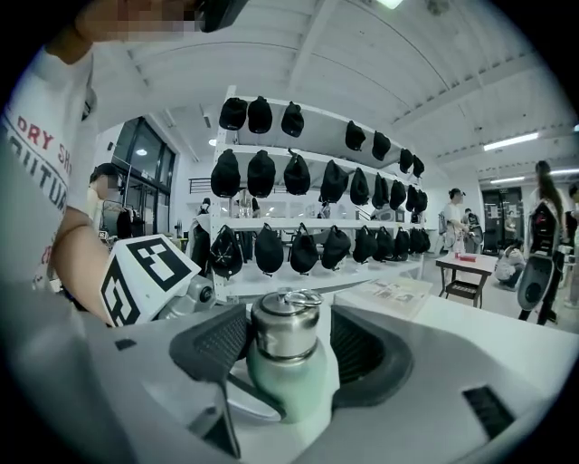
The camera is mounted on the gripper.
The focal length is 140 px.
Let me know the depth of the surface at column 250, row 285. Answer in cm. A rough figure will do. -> 72 cm
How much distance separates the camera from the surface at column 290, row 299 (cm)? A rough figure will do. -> 10 cm
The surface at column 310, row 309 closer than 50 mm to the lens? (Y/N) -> N
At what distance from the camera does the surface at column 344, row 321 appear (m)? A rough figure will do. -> 0.08 m
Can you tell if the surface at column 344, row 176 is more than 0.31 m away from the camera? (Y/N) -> Y
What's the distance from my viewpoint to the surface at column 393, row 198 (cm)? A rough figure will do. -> 96 cm
